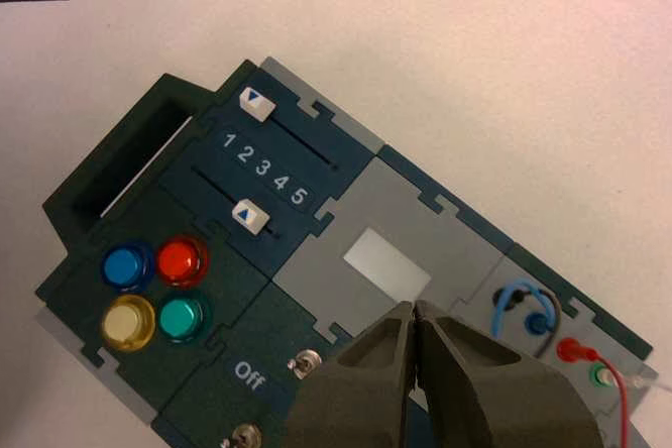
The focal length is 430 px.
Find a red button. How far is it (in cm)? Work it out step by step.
Position in the image: (183, 254)
Endpoints: (182, 236), (182, 287)
Size in pixels = 287 - 236 = 51 px
Real size ~ 3.0 cm
Depth = focal length * real size / size in pixels = 430 * 3.0 / 51 = 25.3 cm
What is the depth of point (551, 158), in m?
0.350
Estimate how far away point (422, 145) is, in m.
0.355
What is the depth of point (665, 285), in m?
0.330
